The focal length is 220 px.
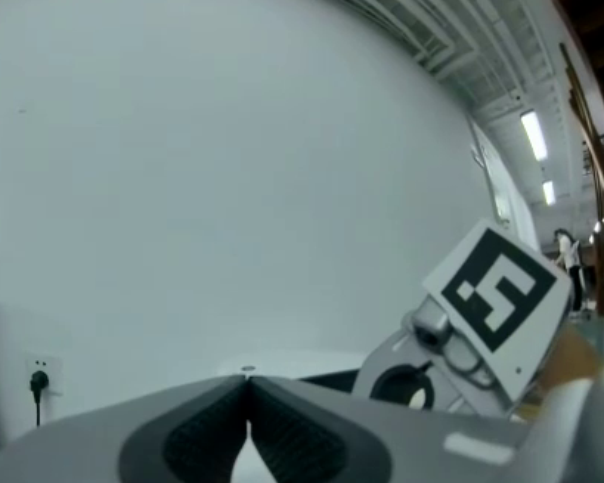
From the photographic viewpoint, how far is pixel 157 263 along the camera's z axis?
14.94 inches

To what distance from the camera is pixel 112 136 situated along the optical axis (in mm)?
373

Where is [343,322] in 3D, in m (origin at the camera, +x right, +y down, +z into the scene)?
(0.119, 0.219, 0.598)

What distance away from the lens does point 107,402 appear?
0.854 feet

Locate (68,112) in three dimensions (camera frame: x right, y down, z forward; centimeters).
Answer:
(-53.2, -34.2, 31.8)

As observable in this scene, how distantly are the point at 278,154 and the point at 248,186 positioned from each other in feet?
0.474

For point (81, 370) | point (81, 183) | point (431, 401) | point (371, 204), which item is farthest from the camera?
point (371, 204)

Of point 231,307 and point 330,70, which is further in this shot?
point 330,70

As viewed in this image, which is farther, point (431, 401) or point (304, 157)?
point (304, 157)

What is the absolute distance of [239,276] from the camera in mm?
467

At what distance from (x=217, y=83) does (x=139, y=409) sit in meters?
0.753

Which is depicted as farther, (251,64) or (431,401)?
(251,64)

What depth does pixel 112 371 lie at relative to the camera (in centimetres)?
28.5

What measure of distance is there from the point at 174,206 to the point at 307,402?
1.524ft

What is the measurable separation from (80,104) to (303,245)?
685 mm

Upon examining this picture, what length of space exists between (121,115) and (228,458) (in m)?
0.654

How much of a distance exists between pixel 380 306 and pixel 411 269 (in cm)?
22.8

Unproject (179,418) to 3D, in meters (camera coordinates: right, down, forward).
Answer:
(-0.035, 0.056, 0.049)

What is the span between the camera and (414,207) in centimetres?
92.5

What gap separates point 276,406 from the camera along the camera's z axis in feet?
0.253

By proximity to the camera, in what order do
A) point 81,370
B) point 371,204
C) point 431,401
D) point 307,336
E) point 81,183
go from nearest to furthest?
point 431,401 → point 81,370 → point 81,183 → point 307,336 → point 371,204

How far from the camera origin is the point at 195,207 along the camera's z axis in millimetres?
446

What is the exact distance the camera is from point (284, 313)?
0.506 meters
